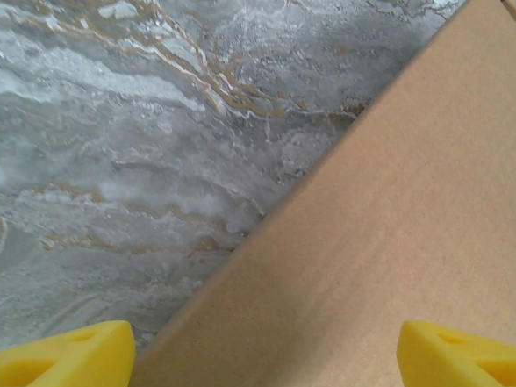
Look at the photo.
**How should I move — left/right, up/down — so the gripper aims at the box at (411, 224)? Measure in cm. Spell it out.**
Right: six centimetres and up: one centimetre

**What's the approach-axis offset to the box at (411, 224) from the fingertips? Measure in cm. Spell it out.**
Five centimetres

